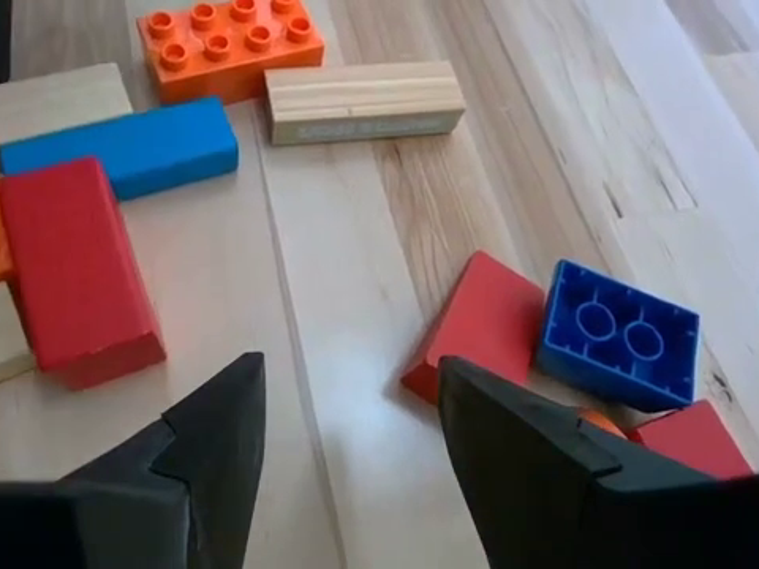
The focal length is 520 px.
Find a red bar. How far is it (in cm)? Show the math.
Position in the image: (78, 285)
Edge pixels: (40, 171), (109, 380)
Size in pixels = sqrt((109 - 40)^2 + (380 - 171)^2) = 220 px
True size: about 6.4 cm
Depth = focal length * true size / size in pixels = 520 * 6.4 / 220 = 15.1 cm
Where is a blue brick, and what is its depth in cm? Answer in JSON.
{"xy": [617, 331], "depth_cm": 16.2}
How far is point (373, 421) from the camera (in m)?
0.163
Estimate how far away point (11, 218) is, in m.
0.144
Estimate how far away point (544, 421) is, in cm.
7.2
